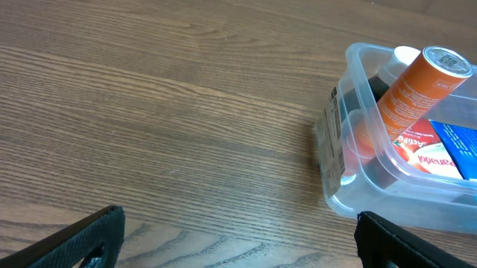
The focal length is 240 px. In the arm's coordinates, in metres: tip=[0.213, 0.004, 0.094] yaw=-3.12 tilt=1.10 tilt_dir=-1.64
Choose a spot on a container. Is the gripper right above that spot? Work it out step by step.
Container: at (411, 205)
Going straight down, the gripper lands at: (210, 262)
Gap right in the picture ≈ 0.153 m
Gap up in the picture ≈ 0.040 m
Picture right, in the arm's axes = (cos(yaw), sin(yaw)) = (cos(-3.12), sin(-3.12)) = (-1.000, -0.022)
Picture up, in the arm's axes = (-sin(yaw), cos(yaw)) = (0.022, -1.000)
Move = gap right * picture right + gap up * picture up = 0.153 * (-1.000, -0.022) + 0.040 * (0.022, -1.000) = (-0.152, -0.043) m
Goal = tip + move = (0.213, 0.004) + (-0.152, -0.043) = (0.061, -0.039) m
Distance to move = sqrt((-0.152)^2 + (-0.043)^2) = 0.158 m
Lined up (within 0.02 m)? 0.158 >= 0.02, so no
